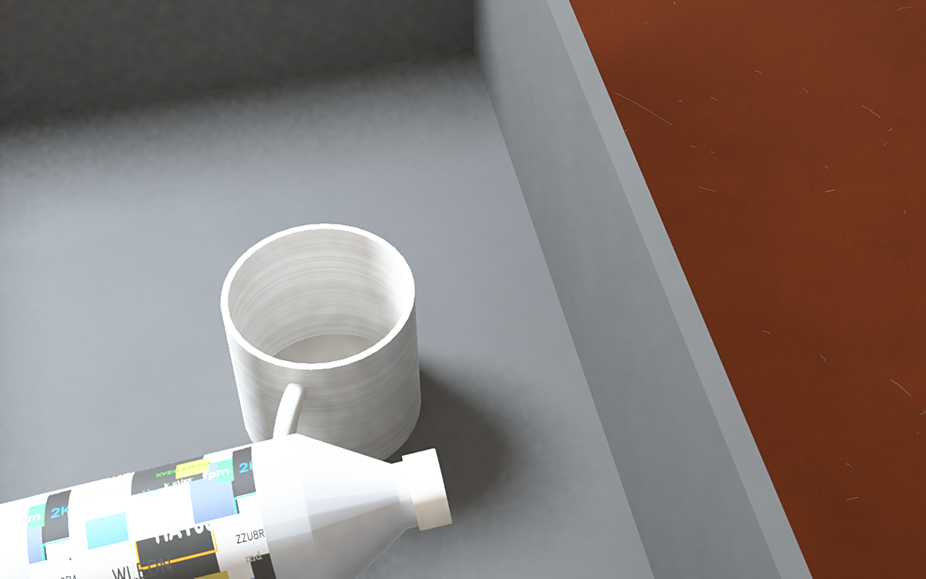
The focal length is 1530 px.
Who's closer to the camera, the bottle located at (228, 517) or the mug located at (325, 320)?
the bottle
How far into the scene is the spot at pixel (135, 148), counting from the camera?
~90.8 cm
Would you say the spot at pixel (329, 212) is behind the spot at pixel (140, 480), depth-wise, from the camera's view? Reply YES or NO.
YES
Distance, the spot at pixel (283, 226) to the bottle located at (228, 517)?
~32.2 cm
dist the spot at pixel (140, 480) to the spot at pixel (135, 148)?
~36.9 cm
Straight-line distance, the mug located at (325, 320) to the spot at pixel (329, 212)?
~9.5 cm
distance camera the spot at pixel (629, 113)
~92.7 cm
